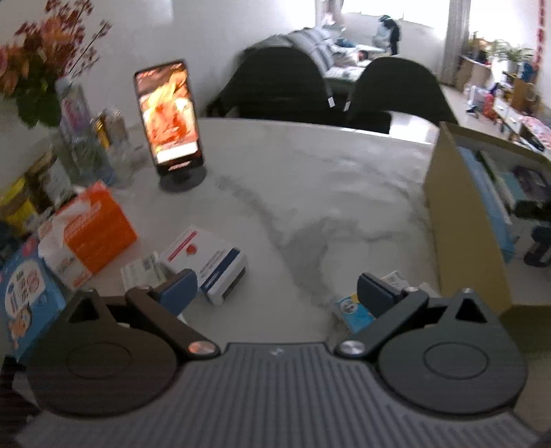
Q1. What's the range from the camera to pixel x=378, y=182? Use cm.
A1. 37.8cm

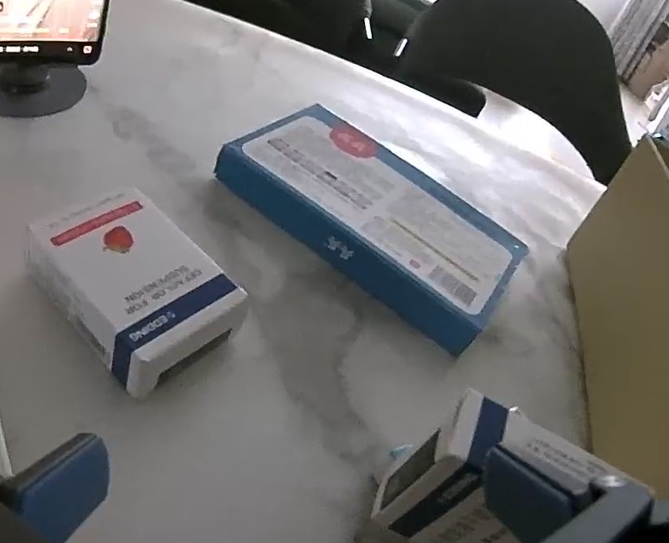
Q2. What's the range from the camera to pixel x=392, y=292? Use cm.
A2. 31.3cm

